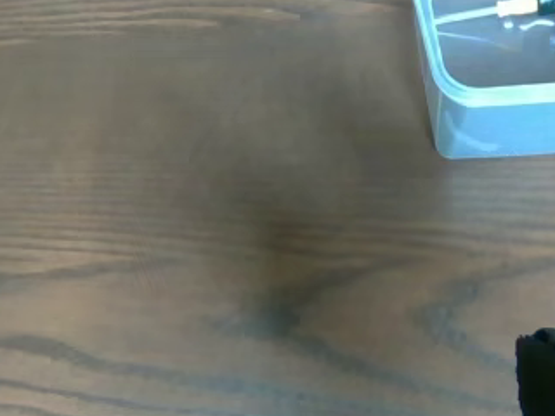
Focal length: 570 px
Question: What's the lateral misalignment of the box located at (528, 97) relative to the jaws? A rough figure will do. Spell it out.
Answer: right by thirteen centimetres

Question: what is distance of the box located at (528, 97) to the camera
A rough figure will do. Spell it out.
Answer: twenty-five centimetres

